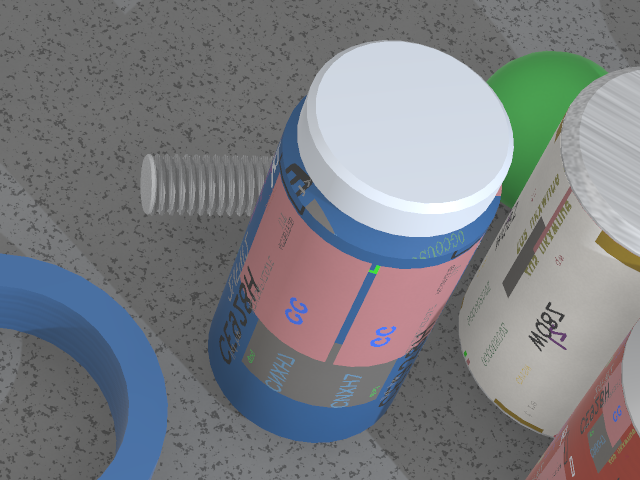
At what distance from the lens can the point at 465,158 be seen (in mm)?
542

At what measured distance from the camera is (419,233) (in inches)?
21.22

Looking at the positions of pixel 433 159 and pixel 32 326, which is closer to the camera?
pixel 433 159

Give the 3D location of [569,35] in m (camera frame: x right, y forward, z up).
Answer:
(0.093, 0.758, 0.076)

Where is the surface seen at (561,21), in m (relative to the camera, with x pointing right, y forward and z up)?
(0.090, 0.761, 0.082)

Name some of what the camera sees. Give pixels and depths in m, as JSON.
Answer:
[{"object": "jar", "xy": [358, 238], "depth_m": 0.542}]

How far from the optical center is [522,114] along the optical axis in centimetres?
66.6

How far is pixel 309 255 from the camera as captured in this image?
0.556 meters

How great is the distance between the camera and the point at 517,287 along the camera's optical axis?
2.033 ft

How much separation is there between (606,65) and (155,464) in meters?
0.259

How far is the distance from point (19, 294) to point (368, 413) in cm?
11.2

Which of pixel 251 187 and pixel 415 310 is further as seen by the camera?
pixel 251 187

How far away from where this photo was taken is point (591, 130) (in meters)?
0.587

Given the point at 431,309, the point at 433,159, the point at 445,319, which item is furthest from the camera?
the point at 445,319

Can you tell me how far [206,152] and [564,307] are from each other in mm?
148

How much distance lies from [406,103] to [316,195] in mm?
35

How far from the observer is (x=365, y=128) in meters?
0.540

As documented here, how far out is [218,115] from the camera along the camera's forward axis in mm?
698
